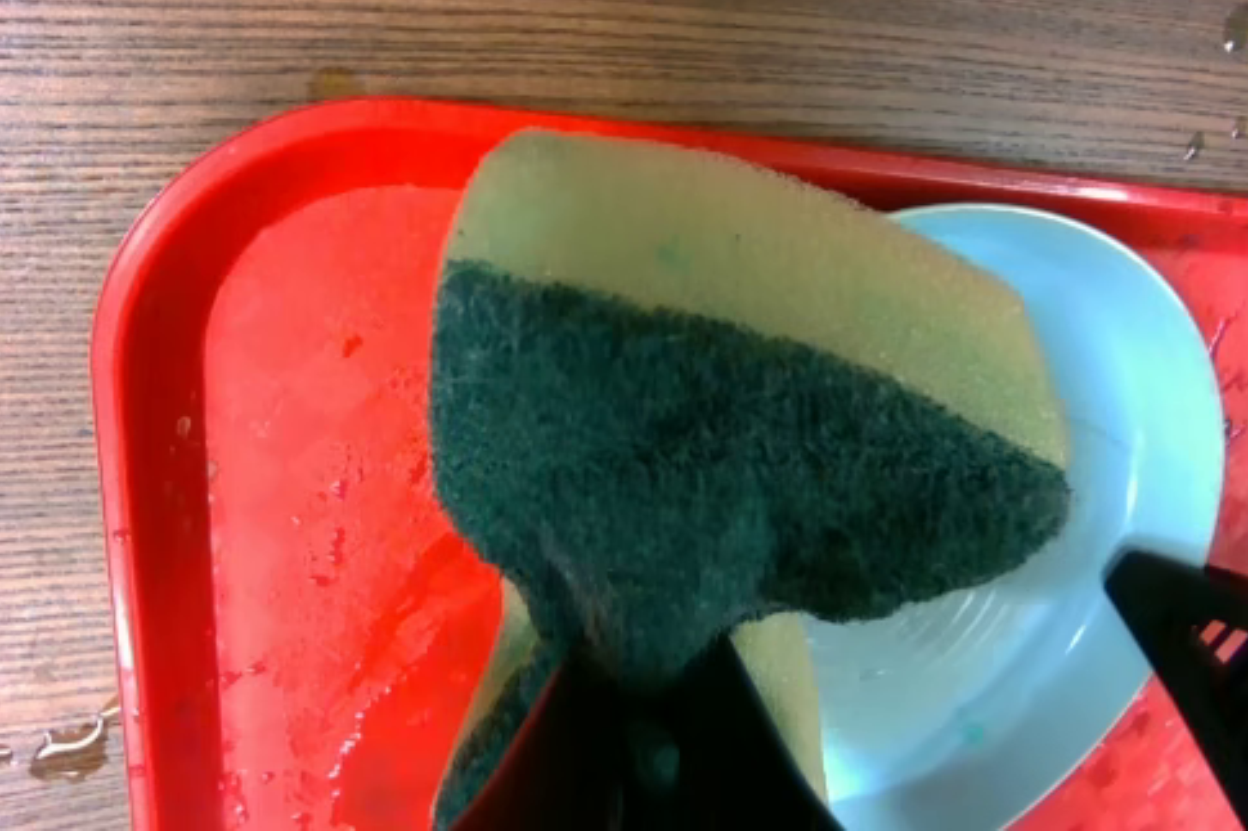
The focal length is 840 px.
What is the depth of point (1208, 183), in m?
0.207
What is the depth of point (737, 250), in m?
0.084
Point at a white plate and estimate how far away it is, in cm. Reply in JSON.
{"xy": [976, 688], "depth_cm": 23.7}
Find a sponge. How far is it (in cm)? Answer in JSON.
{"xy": [747, 423], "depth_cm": 7.9}
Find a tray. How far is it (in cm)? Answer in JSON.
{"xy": [302, 590], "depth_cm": 16.8}
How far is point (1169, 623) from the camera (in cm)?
21.8
